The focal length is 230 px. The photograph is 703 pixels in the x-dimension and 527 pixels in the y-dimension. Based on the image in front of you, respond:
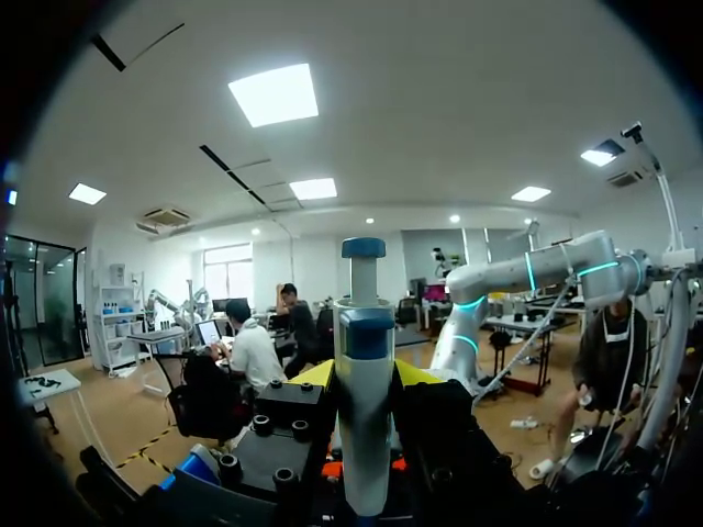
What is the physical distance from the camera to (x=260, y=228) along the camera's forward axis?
4.27 m

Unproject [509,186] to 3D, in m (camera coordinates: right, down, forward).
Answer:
(2.350, -1.432, 3.026)

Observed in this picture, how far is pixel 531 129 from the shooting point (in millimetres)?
1536

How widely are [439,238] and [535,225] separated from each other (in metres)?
2.50

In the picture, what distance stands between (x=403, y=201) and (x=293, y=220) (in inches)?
78.36

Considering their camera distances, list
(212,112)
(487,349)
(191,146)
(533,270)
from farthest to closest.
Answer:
1. (487,349)
2. (191,146)
3. (212,112)
4. (533,270)

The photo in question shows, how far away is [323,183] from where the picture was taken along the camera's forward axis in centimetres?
291.9

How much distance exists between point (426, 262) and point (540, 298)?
113.24 inches

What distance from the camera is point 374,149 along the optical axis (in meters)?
2.24

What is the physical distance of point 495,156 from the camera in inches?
87.73

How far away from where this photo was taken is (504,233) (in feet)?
18.68

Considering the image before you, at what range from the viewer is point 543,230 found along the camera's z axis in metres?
5.04

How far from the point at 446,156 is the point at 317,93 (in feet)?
5.48

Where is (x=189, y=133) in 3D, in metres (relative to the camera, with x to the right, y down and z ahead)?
(-1.525, -1.246, 1.329)

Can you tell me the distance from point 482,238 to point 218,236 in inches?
257.26

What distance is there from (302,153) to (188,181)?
1511 mm

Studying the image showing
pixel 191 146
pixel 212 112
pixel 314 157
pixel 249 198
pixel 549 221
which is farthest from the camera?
pixel 549 221

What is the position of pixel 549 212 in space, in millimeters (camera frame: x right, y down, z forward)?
(4328, -1452, 3986)

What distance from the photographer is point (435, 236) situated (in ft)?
18.56

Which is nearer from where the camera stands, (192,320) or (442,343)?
(442,343)

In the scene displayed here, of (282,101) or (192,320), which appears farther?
(192,320)

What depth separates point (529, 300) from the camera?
3.74 meters

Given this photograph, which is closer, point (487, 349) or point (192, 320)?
point (192, 320)
